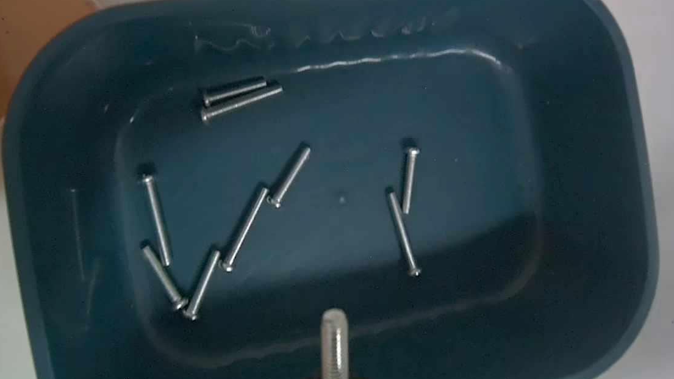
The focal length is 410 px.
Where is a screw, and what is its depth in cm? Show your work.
Location: (395, 209)
Edge pixels: (387, 189), (416, 276)
Size in pixels = sqrt((416 - 387)**2 + (276 - 189)**2) = 92 px
Physical size ~ 4.6 cm
Distance = focal length * physical size / size in pixels = 410 * 4.6 / 92 = 20.5 cm
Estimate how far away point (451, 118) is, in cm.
22.7
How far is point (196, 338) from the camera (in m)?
0.208
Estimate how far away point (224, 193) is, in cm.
21.0
